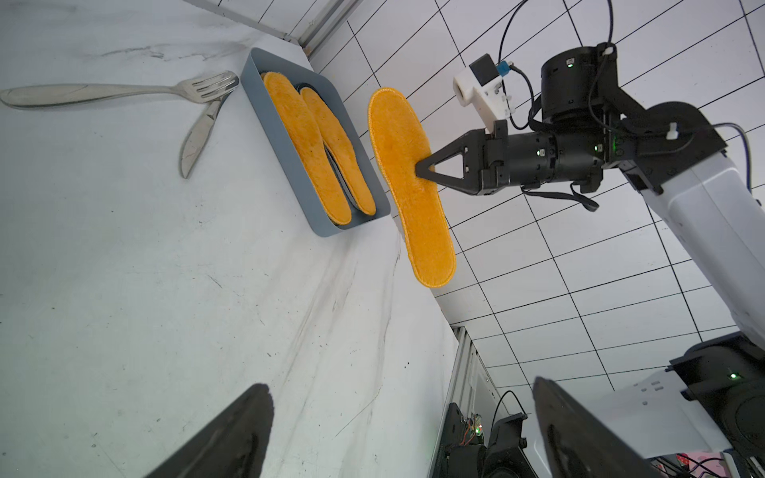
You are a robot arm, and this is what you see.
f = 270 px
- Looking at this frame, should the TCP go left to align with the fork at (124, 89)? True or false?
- True
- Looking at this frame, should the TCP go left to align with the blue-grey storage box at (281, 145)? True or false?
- True
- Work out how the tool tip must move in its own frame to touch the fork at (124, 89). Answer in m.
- Left: 0.254m, up: 0.092m and forward: 0.222m
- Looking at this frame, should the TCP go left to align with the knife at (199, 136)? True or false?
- True
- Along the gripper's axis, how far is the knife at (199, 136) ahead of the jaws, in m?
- About 0.253m
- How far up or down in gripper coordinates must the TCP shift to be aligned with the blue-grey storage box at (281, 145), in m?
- Up: 0.030m
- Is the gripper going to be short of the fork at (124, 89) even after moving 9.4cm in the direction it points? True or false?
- True
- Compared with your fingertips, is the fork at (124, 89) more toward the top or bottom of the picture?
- Top
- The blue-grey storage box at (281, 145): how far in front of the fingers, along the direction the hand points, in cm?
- About 32.8cm
